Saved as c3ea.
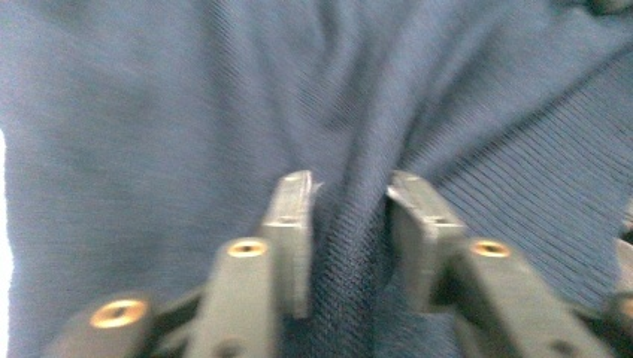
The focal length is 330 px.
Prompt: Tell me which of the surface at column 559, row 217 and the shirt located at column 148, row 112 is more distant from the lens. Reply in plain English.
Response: The shirt located at column 148, row 112 is more distant.

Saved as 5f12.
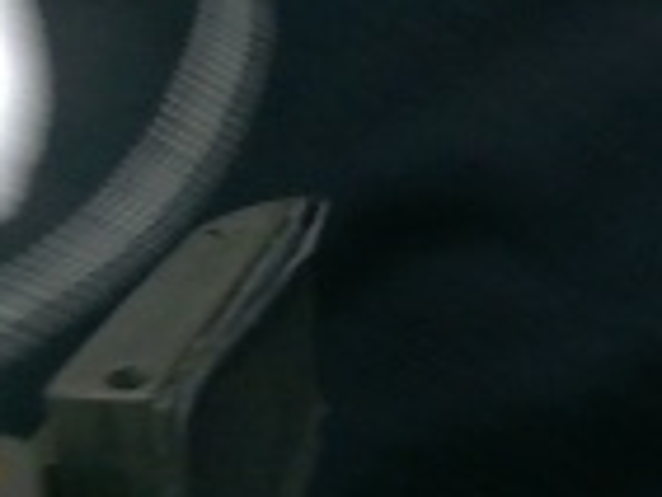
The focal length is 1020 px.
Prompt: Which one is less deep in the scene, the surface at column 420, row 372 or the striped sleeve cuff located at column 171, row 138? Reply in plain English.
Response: I'd say the surface at column 420, row 372.

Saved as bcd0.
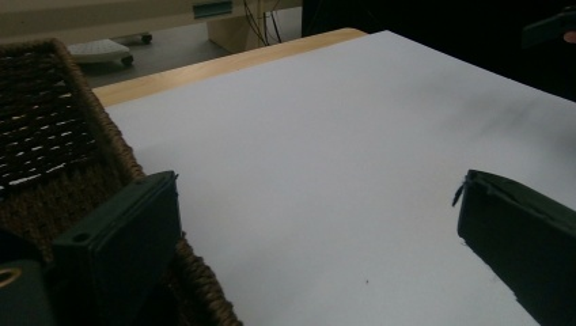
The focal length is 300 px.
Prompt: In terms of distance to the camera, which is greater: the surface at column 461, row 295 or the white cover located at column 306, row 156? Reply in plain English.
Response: The farther one is the white cover located at column 306, row 156.

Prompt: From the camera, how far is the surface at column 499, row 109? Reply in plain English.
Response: The depth is 17.3 inches.

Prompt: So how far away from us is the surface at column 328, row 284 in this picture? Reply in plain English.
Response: Maybe 8.7 inches.

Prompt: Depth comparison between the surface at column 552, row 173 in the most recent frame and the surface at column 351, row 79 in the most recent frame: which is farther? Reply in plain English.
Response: The surface at column 351, row 79 in the most recent frame, it's more distant.

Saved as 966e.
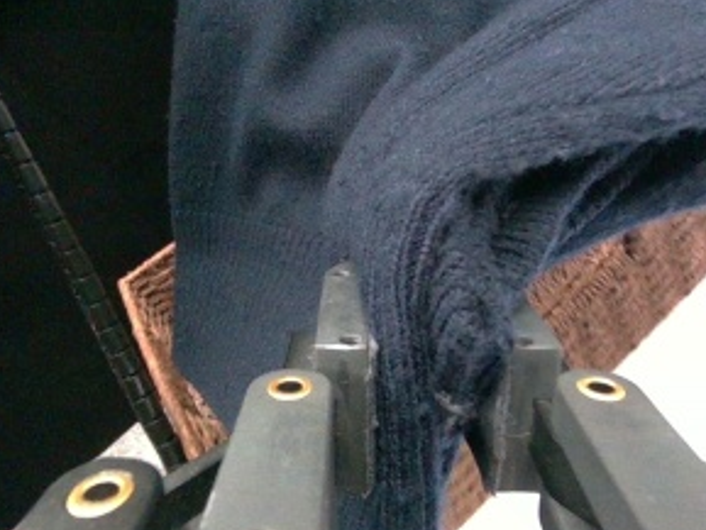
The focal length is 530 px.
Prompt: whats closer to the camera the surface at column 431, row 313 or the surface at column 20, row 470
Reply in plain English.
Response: The nearer one is the surface at column 431, row 313.

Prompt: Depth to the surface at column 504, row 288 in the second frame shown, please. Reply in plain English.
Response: The surface at column 504, row 288 in the second frame shown sits about 6.7 inches away.

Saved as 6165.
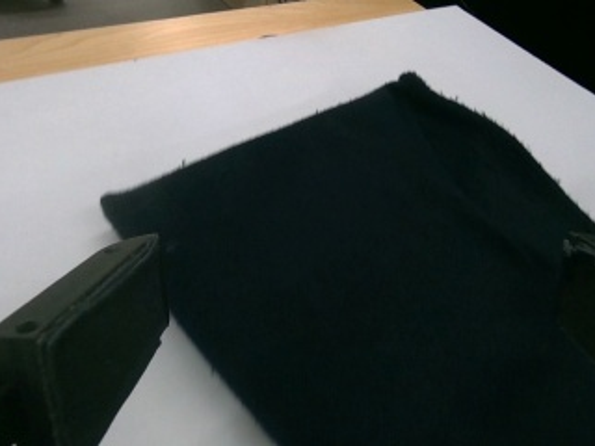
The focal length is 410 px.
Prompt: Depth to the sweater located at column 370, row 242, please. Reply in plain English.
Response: Its depth is about 9.0 inches.

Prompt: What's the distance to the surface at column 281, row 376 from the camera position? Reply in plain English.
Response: 7.0 inches or so.

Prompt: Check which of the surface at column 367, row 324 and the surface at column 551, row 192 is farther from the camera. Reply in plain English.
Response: The surface at column 551, row 192 is deeper.

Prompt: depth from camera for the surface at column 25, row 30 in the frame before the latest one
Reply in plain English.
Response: Around 36.1 inches.

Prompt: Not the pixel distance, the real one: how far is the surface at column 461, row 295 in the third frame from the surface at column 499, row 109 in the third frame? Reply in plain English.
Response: The distance is about 13.4 inches.

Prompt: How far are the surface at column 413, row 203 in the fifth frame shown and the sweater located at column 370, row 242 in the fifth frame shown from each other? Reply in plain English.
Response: ~1.8 inches

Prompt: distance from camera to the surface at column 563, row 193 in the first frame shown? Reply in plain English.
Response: Estimated at 5.1 inches.

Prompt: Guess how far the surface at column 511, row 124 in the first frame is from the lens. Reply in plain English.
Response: Estimated at 5.4 inches.

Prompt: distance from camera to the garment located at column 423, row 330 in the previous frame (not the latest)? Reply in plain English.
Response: It's about 3.3 inches away.

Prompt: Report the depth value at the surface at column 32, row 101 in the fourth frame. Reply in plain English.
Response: Depth: 37.6 inches.

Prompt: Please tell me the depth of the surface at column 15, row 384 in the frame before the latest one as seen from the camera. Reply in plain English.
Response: I'd estimate 45.7 inches.

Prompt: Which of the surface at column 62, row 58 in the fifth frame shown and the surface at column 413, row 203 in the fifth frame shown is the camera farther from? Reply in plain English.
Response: I think the surface at column 62, row 58 in the fifth frame shown.

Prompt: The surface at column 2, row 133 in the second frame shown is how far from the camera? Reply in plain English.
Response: 7.7 inches.

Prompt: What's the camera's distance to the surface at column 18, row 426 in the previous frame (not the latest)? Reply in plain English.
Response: 47.1 inches or so.

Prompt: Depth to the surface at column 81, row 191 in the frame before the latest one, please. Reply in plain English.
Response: 41.1 inches from the camera.

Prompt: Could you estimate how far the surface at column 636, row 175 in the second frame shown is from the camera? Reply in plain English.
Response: I'd estimate 6.9 inches.

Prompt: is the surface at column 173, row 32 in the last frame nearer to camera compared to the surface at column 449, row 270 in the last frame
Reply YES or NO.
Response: NO

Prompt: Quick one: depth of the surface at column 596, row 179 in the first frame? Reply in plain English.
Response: The camera is 5.4 inches from the surface at column 596, row 179 in the first frame.

